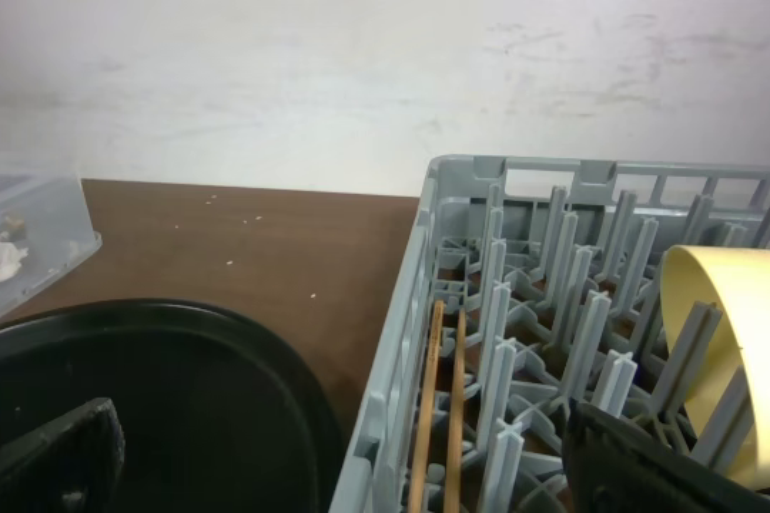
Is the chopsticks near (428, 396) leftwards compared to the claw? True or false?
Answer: false
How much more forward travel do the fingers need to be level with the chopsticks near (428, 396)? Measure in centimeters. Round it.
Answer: Something like 16cm.
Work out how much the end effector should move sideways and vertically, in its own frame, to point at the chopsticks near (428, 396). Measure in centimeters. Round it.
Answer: The gripper should go 6cm right and 14cm down.
